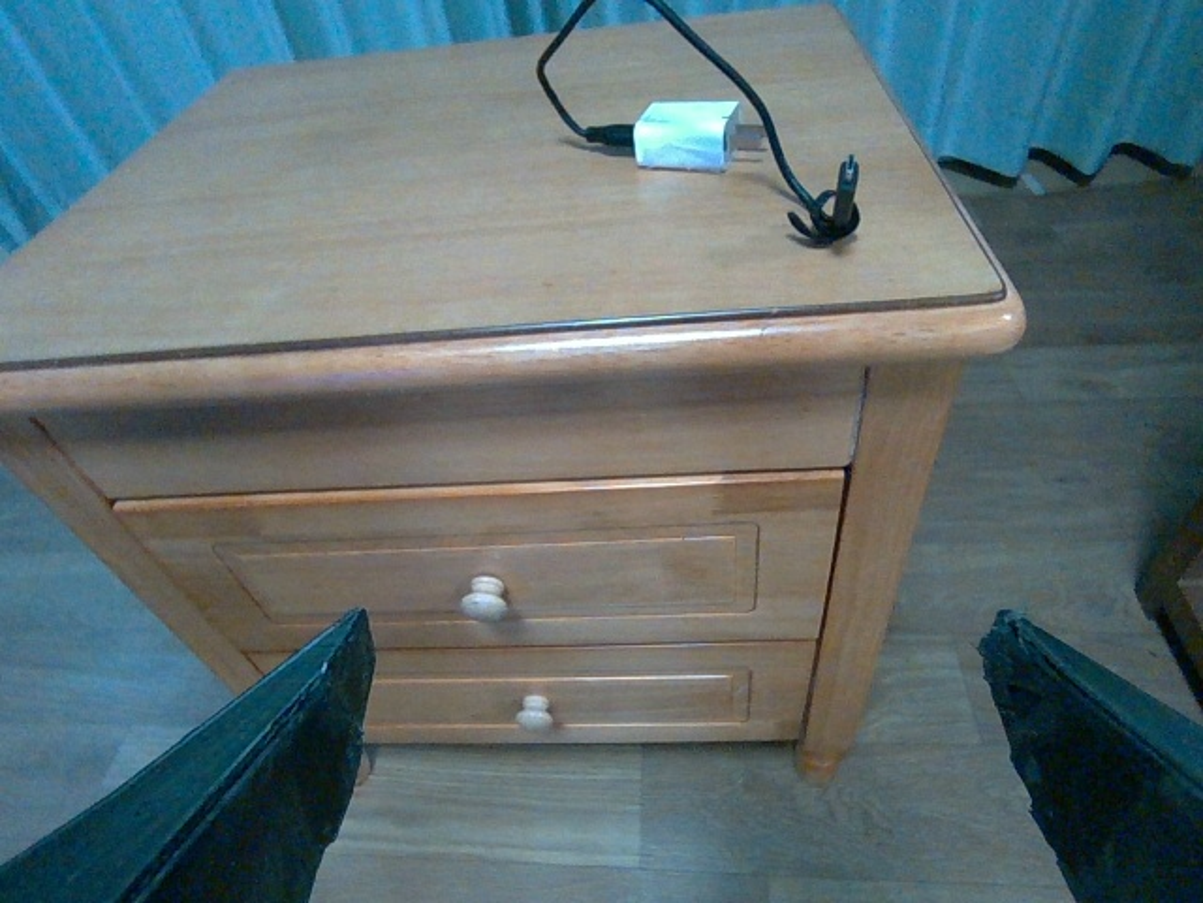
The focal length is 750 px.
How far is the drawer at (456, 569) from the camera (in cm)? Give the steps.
True size ≈ 36.8 cm
Edge pixels: (174, 581), (832, 554)
Apparent size = √((832 - 174)² + (581 - 554)²) = 659 px
Depth = focal length × true size / apparent size = 750 × 36.8 / 659 = 41.9 cm
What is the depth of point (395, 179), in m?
0.406
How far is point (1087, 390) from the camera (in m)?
0.917
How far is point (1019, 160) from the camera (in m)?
1.220
